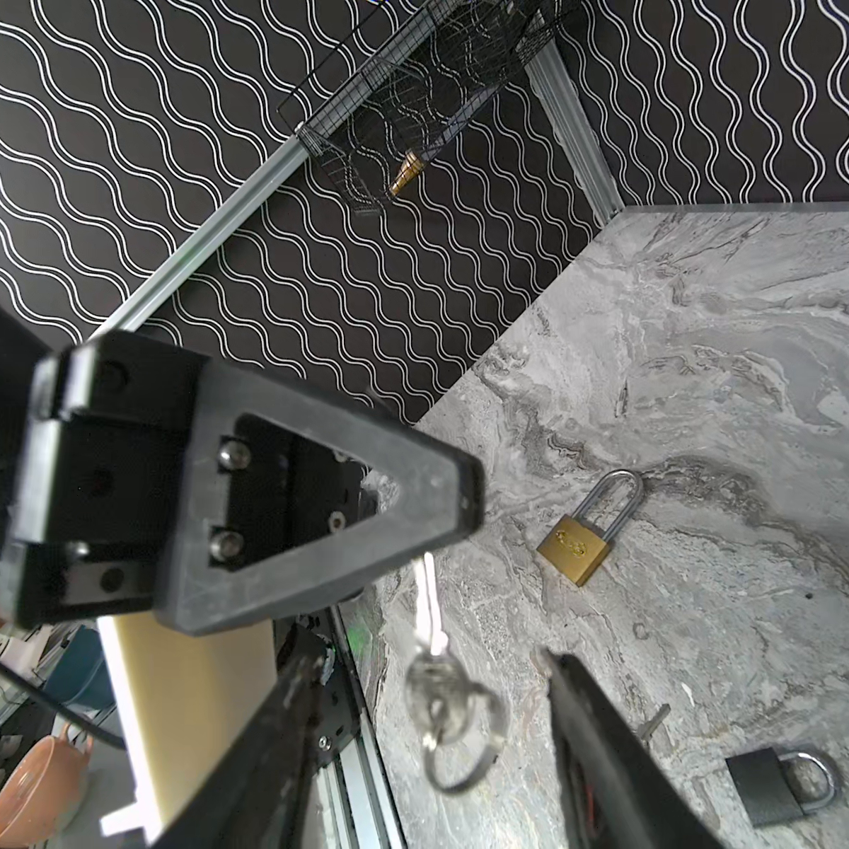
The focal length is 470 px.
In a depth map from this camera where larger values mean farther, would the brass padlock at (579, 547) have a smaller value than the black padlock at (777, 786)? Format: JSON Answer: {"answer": "no"}
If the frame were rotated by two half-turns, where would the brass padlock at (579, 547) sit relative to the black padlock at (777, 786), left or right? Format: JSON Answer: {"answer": "left"}
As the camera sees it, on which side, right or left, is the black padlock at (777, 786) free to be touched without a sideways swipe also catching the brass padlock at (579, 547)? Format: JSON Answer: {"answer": "right"}
